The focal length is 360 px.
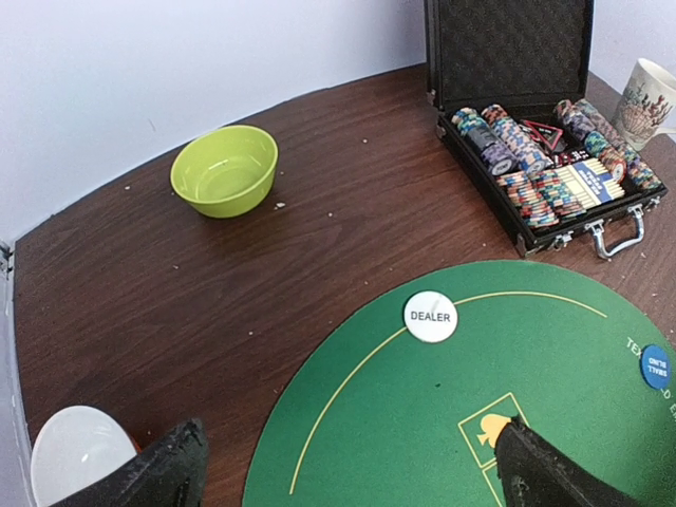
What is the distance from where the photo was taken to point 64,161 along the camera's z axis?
1.147 ft

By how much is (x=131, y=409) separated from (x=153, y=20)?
40.9 centimetres

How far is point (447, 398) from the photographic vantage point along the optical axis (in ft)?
0.877

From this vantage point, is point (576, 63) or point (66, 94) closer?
point (66, 94)

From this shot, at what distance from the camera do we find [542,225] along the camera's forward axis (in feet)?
1.036

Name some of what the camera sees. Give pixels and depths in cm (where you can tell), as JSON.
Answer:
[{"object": "open black case", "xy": [539, 158], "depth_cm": 35.2}, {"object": "blue button disc", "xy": [655, 365]}]

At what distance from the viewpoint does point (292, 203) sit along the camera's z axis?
37.0 centimetres

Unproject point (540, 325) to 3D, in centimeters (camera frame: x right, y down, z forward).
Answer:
(18.0, 5.8, 29.8)

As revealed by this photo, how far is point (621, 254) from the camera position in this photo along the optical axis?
34.2 cm

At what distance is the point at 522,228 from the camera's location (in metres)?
0.322

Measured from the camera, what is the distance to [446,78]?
1.262 feet

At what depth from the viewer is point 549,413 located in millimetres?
257

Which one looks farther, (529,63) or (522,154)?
(529,63)

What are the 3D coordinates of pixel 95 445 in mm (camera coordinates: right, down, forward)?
(-213, 152, 220)

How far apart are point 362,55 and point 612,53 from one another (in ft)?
1.961

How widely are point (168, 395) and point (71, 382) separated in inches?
4.66

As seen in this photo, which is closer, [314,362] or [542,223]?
[314,362]

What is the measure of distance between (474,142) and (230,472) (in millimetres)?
412
